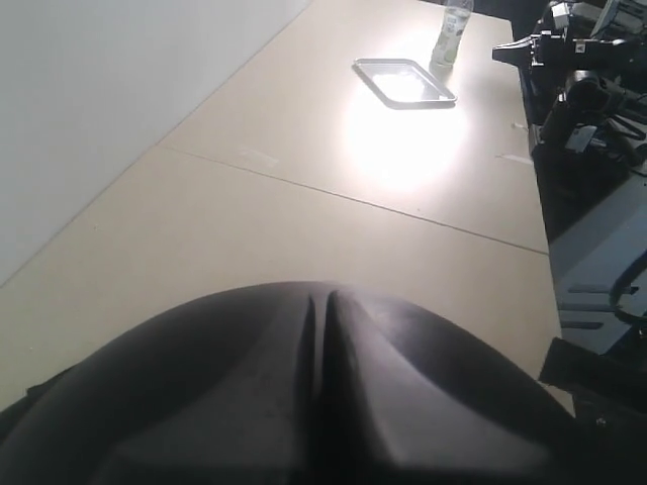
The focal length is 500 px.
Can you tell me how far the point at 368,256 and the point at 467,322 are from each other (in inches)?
5.90

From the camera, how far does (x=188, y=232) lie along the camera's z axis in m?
0.647

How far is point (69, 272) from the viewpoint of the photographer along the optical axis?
58.1cm

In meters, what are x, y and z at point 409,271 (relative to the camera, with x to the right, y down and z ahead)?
(0.114, 0.065, 0.643)

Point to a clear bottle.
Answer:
[452, 33]

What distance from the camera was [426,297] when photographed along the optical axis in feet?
2.007

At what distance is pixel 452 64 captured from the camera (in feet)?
3.980

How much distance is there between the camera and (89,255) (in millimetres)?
606

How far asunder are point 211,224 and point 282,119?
331 millimetres

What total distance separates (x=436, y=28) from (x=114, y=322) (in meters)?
1.187

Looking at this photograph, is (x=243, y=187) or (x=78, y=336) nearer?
(x=78, y=336)

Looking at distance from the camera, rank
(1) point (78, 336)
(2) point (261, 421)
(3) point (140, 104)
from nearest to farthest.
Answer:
1. (2) point (261, 421)
2. (1) point (78, 336)
3. (3) point (140, 104)

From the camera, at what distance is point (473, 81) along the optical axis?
3.757 ft

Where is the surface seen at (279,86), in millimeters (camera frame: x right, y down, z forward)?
(-87, -277, 1027)

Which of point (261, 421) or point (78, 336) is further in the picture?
point (78, 336)

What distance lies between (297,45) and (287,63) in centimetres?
11.4

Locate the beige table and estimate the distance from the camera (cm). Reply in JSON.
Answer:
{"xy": [304, 152], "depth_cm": 84.2}

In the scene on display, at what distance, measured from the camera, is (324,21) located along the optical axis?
1.369 metres

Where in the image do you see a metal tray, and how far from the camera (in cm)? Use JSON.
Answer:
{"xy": [404, 83], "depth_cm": 110.6}

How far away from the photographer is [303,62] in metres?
1.140
